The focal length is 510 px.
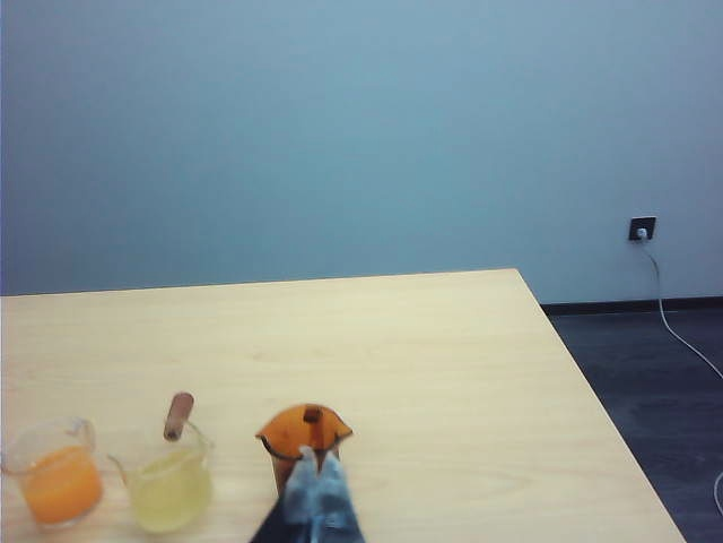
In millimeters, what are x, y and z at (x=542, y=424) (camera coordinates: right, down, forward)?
(158, 140, 465)

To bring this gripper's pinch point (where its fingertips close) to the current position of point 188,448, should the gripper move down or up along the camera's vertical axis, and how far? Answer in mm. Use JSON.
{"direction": "down", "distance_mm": 107}

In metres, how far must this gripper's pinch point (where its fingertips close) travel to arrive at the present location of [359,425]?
0.394

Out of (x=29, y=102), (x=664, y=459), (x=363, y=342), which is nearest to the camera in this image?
(x=363, y=342)

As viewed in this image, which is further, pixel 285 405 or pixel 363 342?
pixel 363 342

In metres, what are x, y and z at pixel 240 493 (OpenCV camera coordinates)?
(-0.102, 0.179, 0.413)

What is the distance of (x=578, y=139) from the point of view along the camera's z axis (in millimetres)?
1778

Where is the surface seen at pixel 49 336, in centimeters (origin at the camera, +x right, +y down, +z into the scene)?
(-40.4, 8.4, 65.4)

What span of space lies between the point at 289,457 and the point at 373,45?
4.965ft

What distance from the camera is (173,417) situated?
1.421ft

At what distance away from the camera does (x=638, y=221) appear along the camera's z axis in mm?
1907

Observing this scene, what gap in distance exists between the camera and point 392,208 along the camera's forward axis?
187.9cm

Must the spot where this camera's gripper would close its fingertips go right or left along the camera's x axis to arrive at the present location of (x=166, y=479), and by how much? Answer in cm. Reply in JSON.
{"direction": "left", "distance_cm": 13.7}

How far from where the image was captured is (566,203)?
1.885 meters

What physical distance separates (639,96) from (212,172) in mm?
1462

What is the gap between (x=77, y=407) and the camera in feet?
1.719

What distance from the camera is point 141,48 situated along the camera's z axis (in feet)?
5.208

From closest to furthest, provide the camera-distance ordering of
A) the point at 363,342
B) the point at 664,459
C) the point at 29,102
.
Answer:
the point at 363,342
the point at 664,459
the point at 29,102

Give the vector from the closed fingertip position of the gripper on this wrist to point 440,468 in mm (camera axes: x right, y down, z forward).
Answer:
(68, 127, 329)

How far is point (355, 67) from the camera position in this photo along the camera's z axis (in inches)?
64.97

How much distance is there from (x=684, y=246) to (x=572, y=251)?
0.416m

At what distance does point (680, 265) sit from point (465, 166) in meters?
0.948

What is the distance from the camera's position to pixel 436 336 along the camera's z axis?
60.3 cm

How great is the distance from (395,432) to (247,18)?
147.8 centimetres

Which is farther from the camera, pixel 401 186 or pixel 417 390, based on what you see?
pixel 401 186

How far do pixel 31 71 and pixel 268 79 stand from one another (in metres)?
0.735

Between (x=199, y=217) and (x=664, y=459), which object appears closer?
(x=664, y=459)
